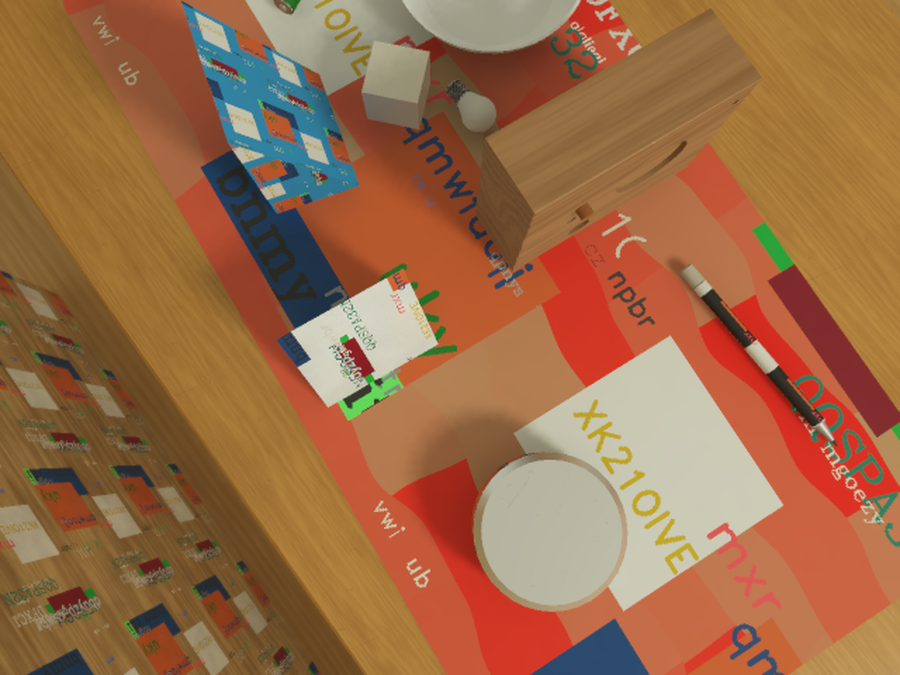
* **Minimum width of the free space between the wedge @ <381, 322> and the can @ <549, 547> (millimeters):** 83
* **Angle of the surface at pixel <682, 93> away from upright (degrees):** 90
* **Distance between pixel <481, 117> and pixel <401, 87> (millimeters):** 53
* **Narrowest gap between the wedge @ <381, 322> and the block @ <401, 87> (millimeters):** 110
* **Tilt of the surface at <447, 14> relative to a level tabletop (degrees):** 0
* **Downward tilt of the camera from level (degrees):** 81
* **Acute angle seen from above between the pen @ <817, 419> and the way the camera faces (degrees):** 42
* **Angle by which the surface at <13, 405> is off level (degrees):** 90
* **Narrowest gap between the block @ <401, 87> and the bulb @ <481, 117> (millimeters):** 12
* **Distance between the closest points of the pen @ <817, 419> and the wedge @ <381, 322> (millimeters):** 158
